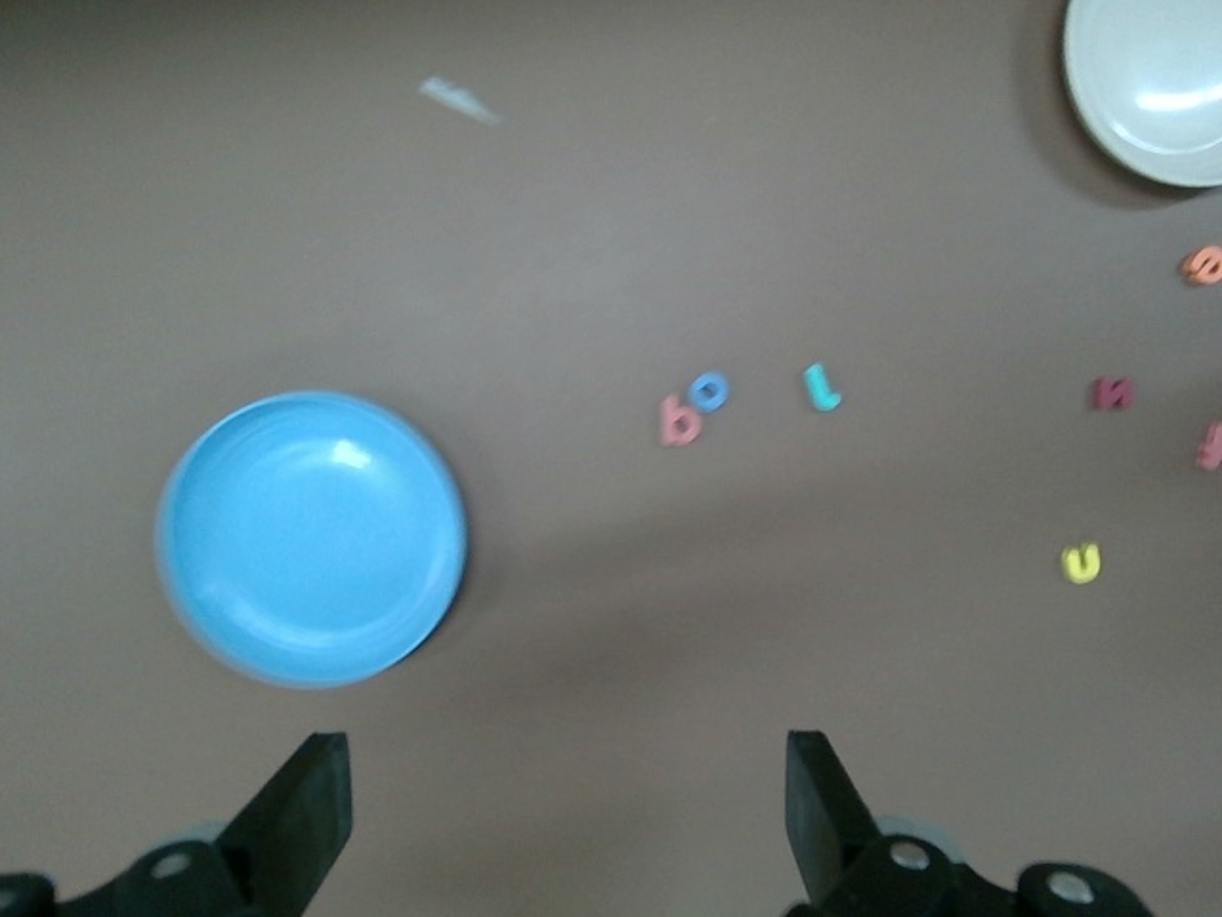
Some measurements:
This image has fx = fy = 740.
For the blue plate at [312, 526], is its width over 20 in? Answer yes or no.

No.

